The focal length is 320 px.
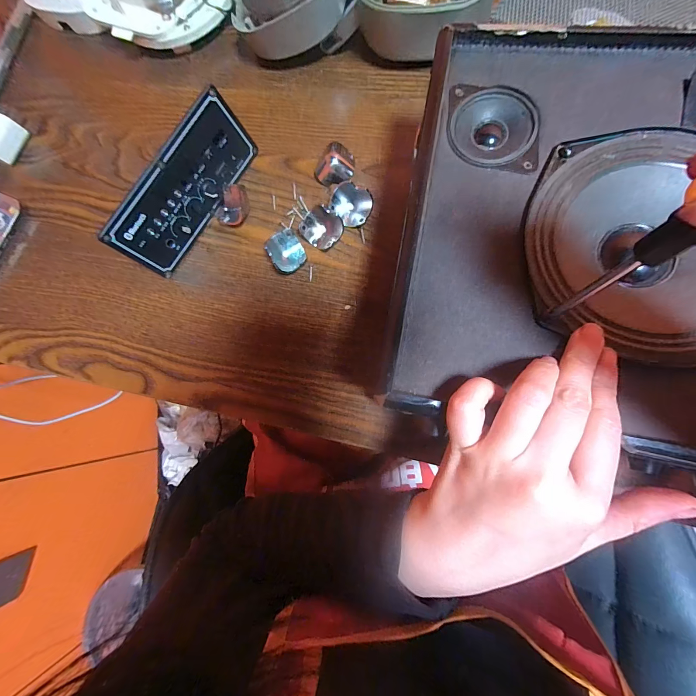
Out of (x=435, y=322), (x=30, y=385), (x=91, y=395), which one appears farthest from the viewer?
(x=91, y=395)

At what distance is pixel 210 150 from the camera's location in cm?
27.2

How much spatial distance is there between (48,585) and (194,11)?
3.729 ft

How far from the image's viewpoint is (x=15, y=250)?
31.8 cm

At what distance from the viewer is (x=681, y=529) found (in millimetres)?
362

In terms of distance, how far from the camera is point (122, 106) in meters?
0.330

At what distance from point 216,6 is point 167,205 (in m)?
0.225

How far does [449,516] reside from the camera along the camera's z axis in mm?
158

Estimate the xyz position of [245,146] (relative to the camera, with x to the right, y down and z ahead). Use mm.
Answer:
(-94, -184, 293)

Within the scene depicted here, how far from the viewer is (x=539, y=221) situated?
0.586ft

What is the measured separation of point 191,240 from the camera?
29.5 cm

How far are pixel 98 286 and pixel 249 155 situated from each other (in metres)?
0.189

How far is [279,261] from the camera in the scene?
0.913 ft

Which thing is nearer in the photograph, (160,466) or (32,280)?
(32,280)

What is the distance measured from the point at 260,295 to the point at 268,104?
19.2 cm

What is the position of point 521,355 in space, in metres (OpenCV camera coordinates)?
(0.092, 0.004, 0.170)

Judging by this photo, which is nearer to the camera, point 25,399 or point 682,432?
point 682,432

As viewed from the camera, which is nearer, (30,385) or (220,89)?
(220,89)

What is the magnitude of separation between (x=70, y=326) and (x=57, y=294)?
0.034 metres

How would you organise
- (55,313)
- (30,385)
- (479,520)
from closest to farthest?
(479,520)
(55,313)
(30,385)

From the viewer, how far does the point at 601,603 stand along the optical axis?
385 millimetres

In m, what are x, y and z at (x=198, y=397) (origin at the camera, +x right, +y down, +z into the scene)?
(-0.132, 0.044, 0.283)

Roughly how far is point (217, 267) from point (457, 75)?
0.760 ft
